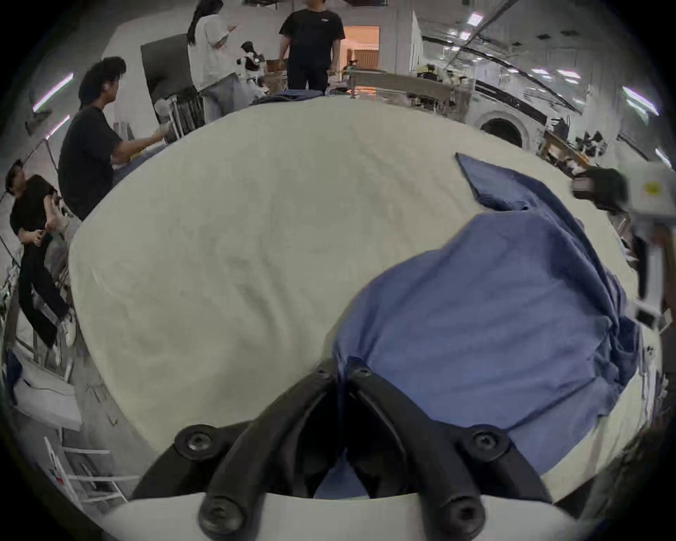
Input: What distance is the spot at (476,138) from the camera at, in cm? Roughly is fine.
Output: 46 cm
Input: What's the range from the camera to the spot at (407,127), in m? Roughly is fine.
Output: 0.40 m
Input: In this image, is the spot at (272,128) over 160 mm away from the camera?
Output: yes
